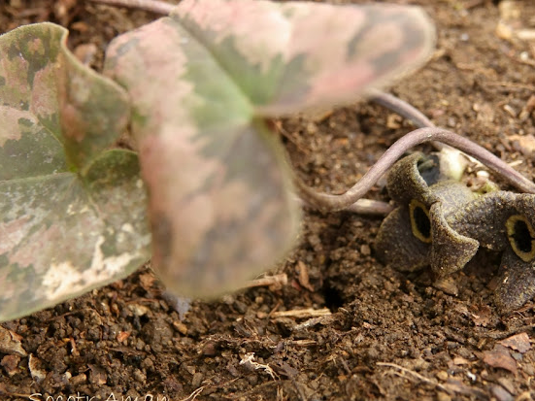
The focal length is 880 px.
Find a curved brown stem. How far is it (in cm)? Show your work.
Position in the image: (398, 153)
Endpoints: (297, 186), (522, 175)
Size in the image = sqrt((522 - 297)^2 + (186 - 175)^2) = 225 px
Real size: about 4.6 cm
Distance from the camera = focal length * real size / size in the image = 880 * 4.6 / 225 = 18.0 cm
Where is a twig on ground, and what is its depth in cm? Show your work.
Position in the image: (416, 376)
Endpoints: (376, 362), (453, 393)
Size in the image = sqrt((453 - 376)^2 + (393 - 362)^2) = 83 px
Real size: about 1.5 cm
Distance from the camera = focal length * real size / size in the image = 880 * 1.5 / 83 = 15.9 cm
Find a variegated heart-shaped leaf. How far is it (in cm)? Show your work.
Position in the image: (227, 110)
Endpoints: (154, 267), (323, 5)
Size in the image = sqrt((323 - 154)^2 + (267 - 5)^2) = 312 px
Real size: about 5.0 cm
Distance from the camera = focal length * real size / size in the image = 880 * 5.0 / 312 = 14.1 cm
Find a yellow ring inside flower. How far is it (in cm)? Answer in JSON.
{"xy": [521, 237], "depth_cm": 18.0}
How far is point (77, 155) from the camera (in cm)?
15.8
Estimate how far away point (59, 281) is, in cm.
15.3
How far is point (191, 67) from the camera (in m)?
0.149
